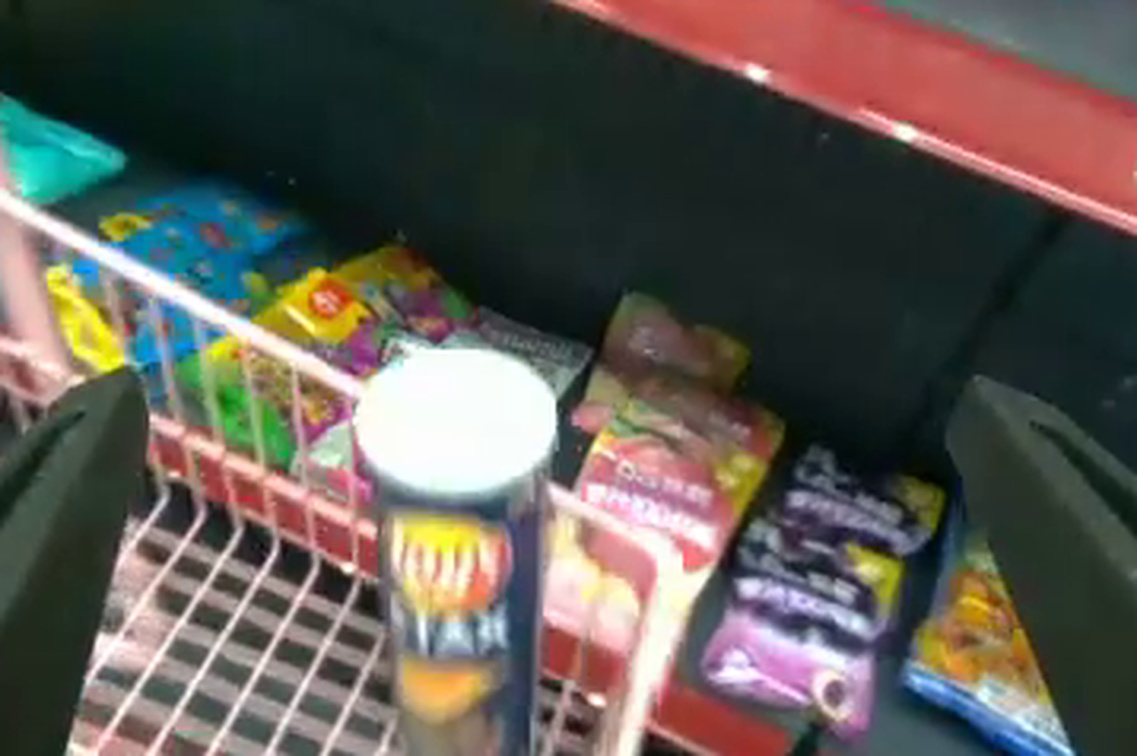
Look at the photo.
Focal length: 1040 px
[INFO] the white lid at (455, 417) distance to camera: 0.357m.
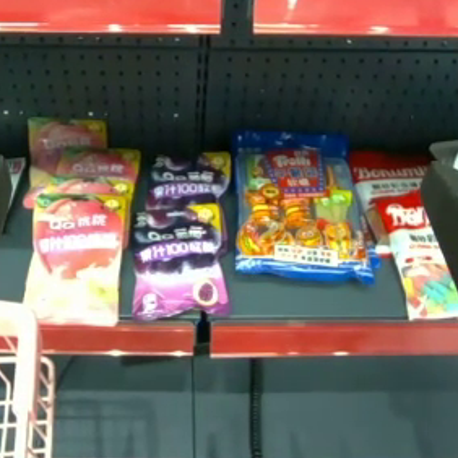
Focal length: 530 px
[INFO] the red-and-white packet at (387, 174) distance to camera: 0.730m.
